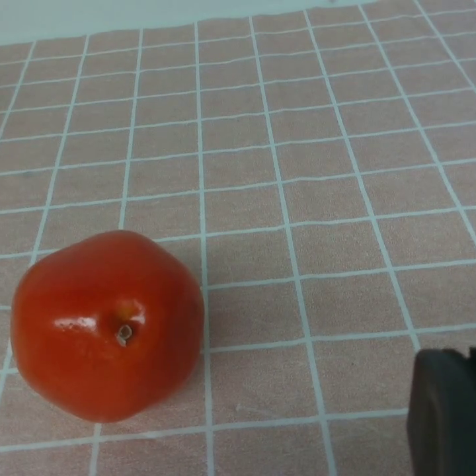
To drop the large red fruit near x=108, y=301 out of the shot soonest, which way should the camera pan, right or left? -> right
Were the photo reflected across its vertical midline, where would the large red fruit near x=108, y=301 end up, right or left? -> right
